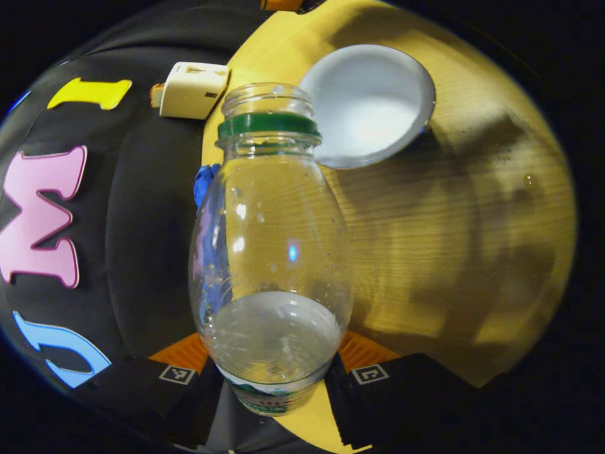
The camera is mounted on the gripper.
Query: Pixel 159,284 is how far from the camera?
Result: Estimated at 14.0in.
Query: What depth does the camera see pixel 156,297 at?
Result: It's roughly 13.6in from the lens.
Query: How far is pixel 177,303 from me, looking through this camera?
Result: Estimated at 15.0in.
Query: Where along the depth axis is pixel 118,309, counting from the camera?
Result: It's 10.5in away.
